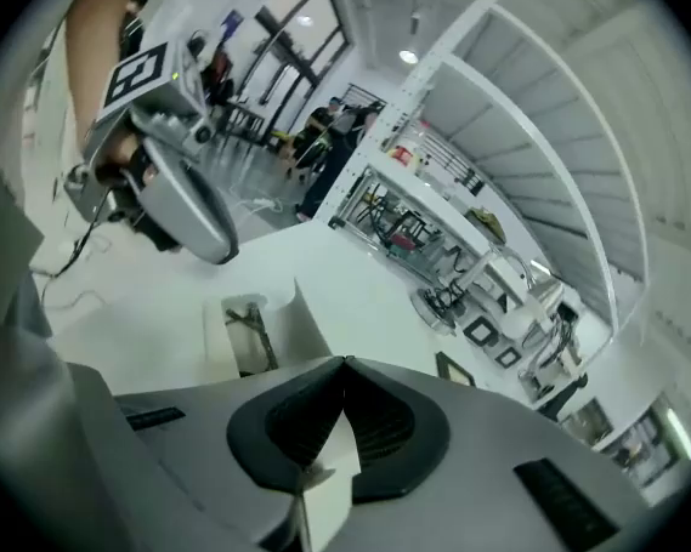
How far off is the table at [360, 282] from whoever took this picture? Give it in centimetres. Don't use digits.
=> Thirty-eight centimetres.
Along the camera's depth axis, how much farther is the spot at pixel [423, 102] than the spot at pixel [380, 285]? Give it in centimetres. Don't use digits.
=> Seventeen centimetres.
How far does the camera sit from the spot at pixel [432, 103]? Give it in centimetres. Don't use digits.
=> Fifty-seven centimetres.
I want to know how far the spot at pixel [224, 295] is from the camera. Give it in centimetres. Don't use digits.
=> Seventeen centimetres.
